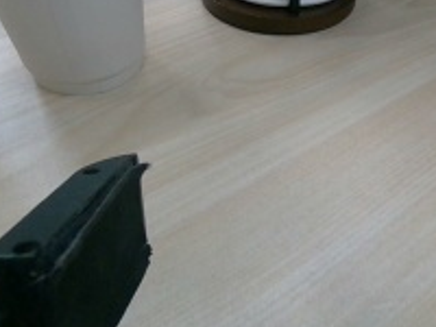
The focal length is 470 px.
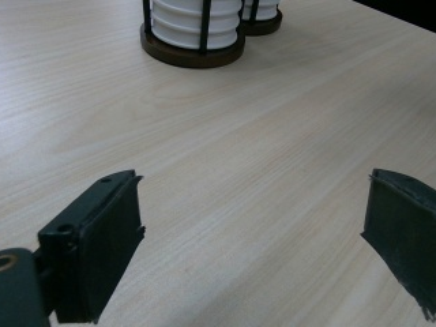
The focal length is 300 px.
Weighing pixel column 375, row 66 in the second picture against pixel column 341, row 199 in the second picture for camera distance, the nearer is pixel column 341, row 199 in the second picture.
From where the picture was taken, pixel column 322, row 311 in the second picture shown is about 14 centimeters away.
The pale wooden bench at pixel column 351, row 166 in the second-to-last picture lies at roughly 21 centimeters from the camera.
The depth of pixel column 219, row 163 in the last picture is 20 centimeters.
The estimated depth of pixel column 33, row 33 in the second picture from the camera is 29 centimeters.
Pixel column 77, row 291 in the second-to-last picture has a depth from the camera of 8 centimeters.
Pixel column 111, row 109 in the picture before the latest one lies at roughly 24 centimeters from the camera.
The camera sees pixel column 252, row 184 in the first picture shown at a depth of 20 centimeters.
